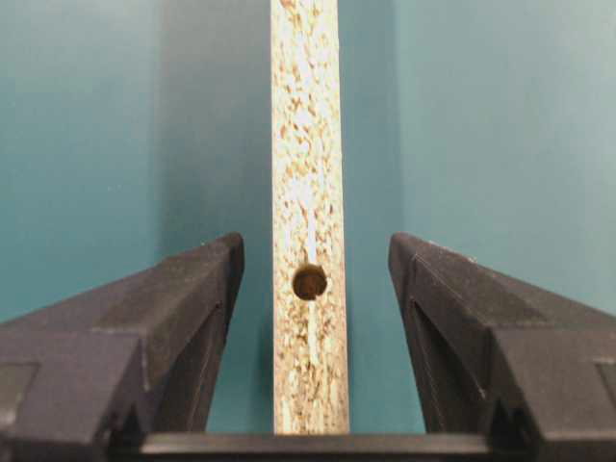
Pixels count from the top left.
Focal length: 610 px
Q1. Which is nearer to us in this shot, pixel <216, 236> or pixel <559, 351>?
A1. pixel <559, 351>

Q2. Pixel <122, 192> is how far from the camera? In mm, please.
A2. 189 mm

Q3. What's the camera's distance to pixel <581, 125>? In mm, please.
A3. 188 mm

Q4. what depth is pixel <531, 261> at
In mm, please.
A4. 182 mm

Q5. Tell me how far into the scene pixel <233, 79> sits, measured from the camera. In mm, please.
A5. 194 mm

